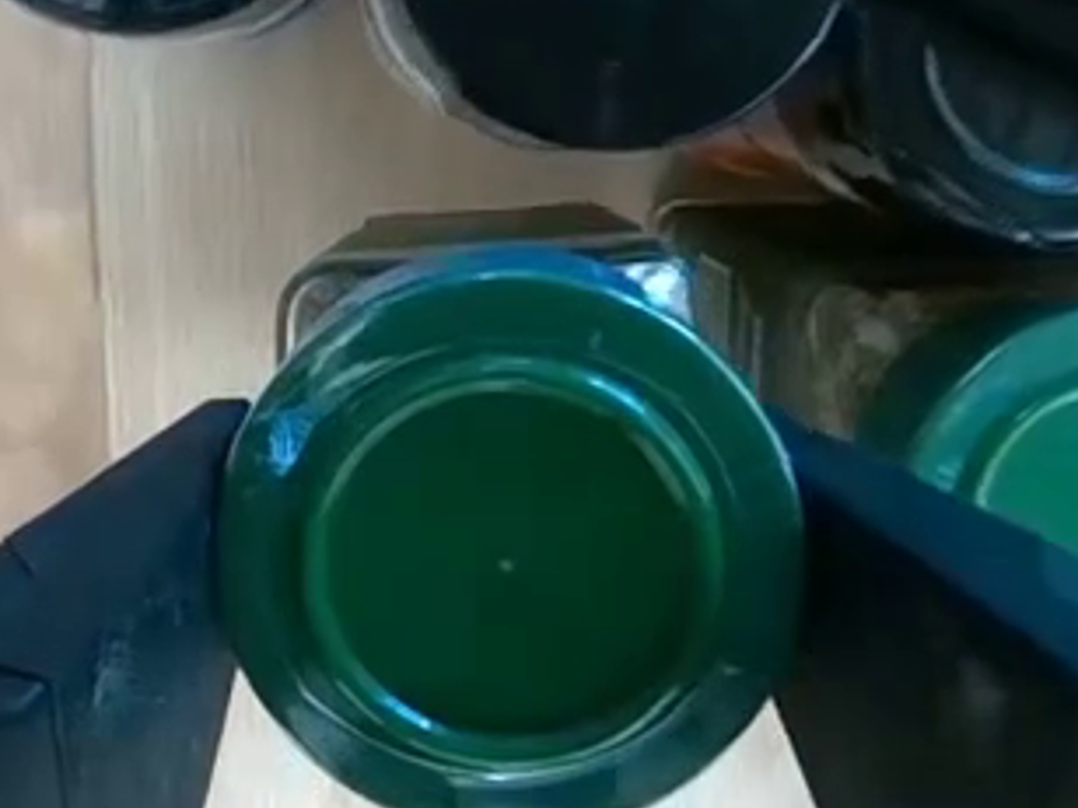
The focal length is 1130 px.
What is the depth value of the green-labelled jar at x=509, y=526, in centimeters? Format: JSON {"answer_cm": 9}
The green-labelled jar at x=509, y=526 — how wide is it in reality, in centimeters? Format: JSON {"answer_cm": 4}
